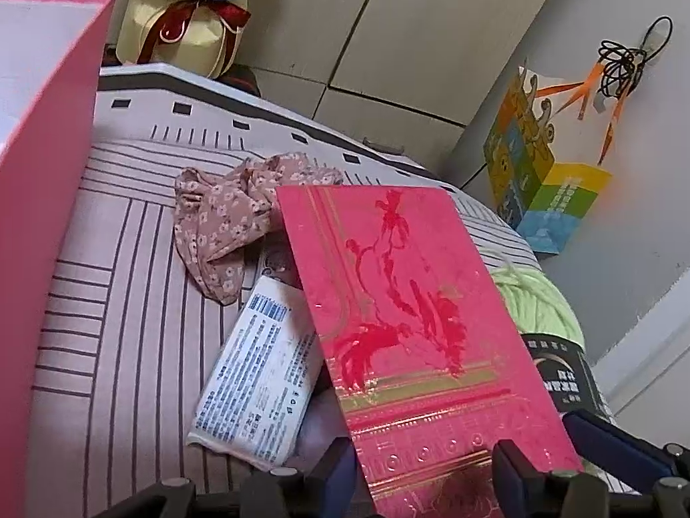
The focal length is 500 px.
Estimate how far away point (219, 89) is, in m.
0.394
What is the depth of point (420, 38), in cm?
85.8
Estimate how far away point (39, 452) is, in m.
0.146
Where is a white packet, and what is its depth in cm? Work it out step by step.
Location: (257, 394)
Endpoints: (219, 357), (312, 390)
Apparent span = sqrt((312 - 219)^2 + (390 - 357)^2) = 99 px
True span: about 4.0 cm
Distance = focal length * true span / apparent span = 500 * 4.0 / 99 = 20.2 cm
